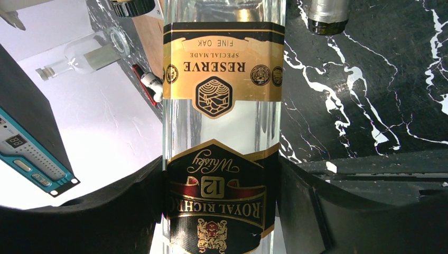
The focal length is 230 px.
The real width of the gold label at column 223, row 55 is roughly 0.06 m.
